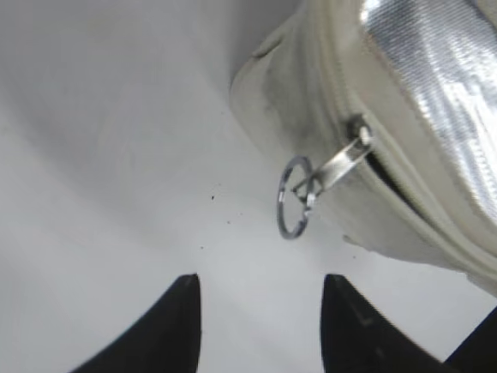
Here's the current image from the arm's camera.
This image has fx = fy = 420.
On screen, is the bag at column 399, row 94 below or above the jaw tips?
above
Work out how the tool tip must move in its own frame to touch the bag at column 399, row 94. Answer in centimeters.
right 4.4 cm, up 5.6 cm and forward 3.8 cm
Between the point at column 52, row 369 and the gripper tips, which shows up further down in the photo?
the point at column 52, row 369
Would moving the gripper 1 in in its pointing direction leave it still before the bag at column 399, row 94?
yes
